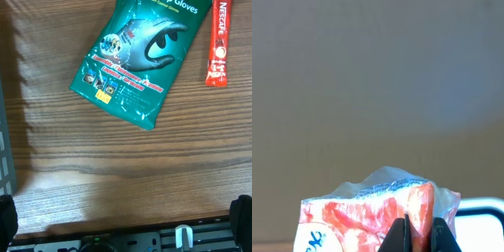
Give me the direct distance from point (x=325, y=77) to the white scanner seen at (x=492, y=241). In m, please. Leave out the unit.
0.17
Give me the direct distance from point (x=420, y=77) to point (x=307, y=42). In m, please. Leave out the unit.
0.09
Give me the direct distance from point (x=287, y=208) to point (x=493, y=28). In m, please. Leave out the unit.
0.30
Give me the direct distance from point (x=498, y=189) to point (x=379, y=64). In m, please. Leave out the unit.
0.15
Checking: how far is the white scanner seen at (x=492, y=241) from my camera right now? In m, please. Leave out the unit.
0.16
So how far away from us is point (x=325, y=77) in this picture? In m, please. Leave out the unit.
0.23
